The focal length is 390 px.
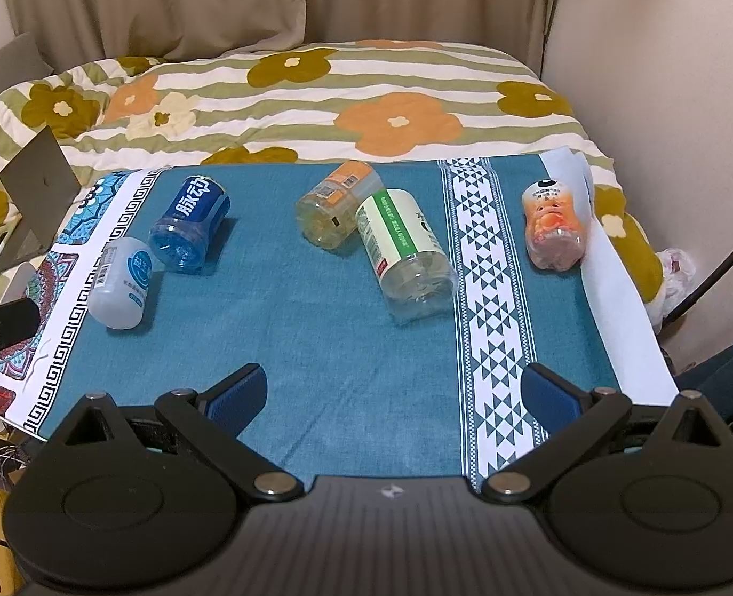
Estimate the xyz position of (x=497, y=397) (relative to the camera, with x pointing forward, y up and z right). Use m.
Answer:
(0.301, -0.081, 0.104)

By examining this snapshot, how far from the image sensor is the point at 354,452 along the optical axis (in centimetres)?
28.2

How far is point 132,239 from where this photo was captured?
34.6 centimetres

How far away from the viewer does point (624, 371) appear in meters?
0.253

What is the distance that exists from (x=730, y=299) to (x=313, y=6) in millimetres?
1541

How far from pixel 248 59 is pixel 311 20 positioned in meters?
0.328

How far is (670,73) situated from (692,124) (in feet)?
0.457

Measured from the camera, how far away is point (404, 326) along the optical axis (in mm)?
344

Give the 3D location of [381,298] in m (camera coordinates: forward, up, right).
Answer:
(0.362, 0.000, 0.013)

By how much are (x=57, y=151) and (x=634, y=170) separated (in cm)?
147.6

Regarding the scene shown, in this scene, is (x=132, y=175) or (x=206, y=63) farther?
(x=206, y=63)

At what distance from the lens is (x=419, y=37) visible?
1.259m

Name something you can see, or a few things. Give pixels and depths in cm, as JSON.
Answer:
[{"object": "teal tablecloth", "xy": [331, 330], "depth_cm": 34.6}]

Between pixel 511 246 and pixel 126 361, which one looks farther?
pixel 511 246

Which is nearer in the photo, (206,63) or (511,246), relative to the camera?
(511,246)

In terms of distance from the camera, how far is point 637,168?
2.613 ft

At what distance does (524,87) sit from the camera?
3.081ft

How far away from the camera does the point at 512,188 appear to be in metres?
0.444
